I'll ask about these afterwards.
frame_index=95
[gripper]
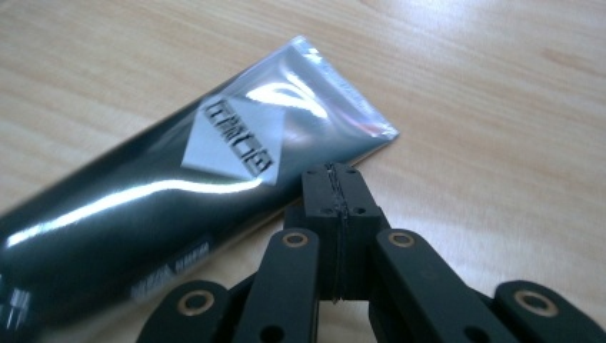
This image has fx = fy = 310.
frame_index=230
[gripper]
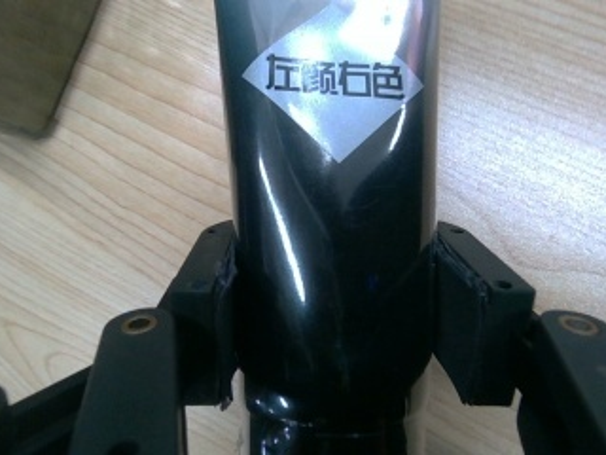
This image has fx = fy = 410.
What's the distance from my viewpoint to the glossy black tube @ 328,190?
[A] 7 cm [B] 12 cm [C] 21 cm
A

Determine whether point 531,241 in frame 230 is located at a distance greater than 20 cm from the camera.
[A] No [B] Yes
A

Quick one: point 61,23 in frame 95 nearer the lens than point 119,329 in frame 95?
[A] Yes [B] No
B

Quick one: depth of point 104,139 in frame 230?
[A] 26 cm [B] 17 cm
B

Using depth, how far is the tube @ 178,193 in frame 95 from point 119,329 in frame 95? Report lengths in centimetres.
4 cm

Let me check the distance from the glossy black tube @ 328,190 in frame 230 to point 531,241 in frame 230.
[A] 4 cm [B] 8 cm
B

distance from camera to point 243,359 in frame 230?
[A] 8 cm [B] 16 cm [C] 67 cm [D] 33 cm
A

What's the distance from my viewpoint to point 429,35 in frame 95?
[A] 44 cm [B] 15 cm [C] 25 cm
B

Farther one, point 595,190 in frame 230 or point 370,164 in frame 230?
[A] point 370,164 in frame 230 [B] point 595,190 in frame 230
B

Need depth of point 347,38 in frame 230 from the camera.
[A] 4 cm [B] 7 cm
B

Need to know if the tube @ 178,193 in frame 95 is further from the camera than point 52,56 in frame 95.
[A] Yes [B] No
B

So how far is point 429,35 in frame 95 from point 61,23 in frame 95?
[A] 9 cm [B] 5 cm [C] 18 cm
C

